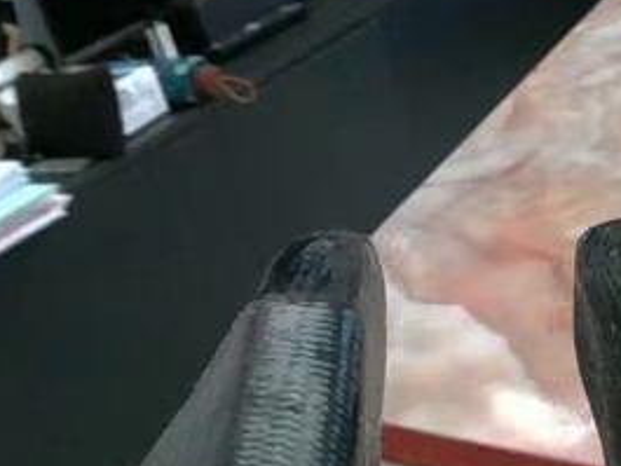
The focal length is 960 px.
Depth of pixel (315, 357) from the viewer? 2.8 in
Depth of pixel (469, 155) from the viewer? 17.5 in
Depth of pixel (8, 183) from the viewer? 38.1 in
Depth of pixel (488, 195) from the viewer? 15.7 in
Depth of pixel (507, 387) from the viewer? 11.1 in
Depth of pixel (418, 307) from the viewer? 13.4 in
